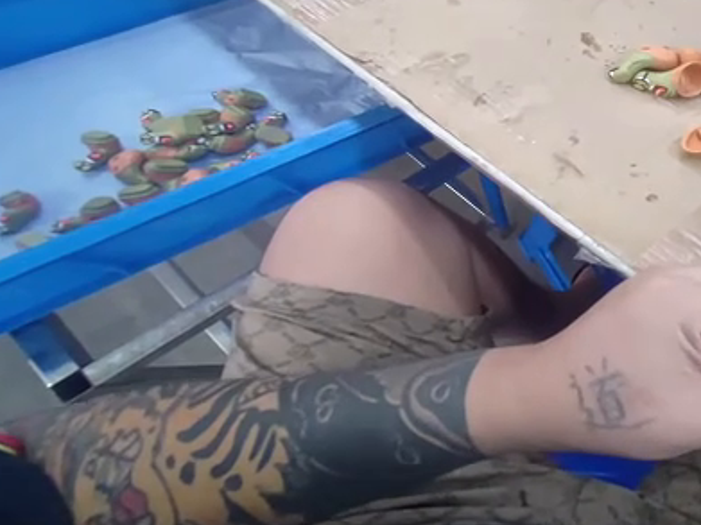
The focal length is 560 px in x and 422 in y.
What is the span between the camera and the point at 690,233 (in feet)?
1.025

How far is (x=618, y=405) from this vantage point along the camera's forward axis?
0.202 metres

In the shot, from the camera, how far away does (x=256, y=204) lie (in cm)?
64.8

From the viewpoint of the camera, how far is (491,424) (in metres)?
0.238

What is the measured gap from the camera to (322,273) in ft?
1.567

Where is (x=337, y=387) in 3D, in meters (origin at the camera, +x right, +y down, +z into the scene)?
(-0.001, 0.068, 0.295)

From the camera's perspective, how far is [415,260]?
0.476m

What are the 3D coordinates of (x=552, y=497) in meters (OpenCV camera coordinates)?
(0.133, 0.205, 0.419)

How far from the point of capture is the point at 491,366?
0.248m

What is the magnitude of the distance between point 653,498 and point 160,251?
52.2 centimetres

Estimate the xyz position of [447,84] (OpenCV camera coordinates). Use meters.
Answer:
(0.055, -0.161, 0.390)

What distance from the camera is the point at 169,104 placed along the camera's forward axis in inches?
29.27

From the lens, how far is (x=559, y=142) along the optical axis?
13.95 inches
